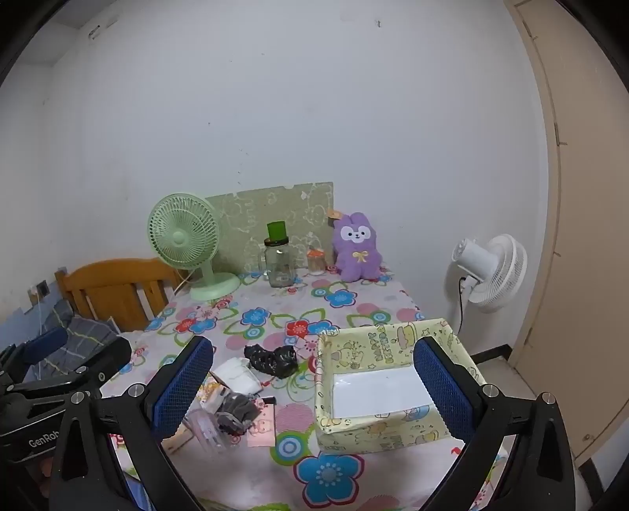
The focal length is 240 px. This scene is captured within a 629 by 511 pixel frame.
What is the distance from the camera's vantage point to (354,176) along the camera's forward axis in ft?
2.405

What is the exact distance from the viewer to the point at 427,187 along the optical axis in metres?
0.744

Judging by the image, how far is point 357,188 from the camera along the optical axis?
747mm

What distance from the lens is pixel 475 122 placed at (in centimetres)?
64.0

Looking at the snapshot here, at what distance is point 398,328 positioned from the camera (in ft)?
1.089

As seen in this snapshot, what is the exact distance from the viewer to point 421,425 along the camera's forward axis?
0.206 m

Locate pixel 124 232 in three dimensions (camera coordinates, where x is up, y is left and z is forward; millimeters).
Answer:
(151, 769, 760)

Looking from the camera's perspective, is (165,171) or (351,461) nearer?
(351,461)

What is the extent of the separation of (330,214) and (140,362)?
685mm

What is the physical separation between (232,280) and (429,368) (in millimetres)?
727

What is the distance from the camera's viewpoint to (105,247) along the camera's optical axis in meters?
0.774

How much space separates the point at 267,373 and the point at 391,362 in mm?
210

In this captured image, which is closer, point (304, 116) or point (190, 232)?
point (190, 232)

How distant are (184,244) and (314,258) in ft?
1.242

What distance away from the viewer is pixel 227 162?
0.701 m

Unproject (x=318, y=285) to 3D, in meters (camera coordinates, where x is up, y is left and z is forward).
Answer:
(-0.045, -0.017, 0.702)

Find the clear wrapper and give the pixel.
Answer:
[208, 428]

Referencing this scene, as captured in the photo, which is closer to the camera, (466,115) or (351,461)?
(351,461)
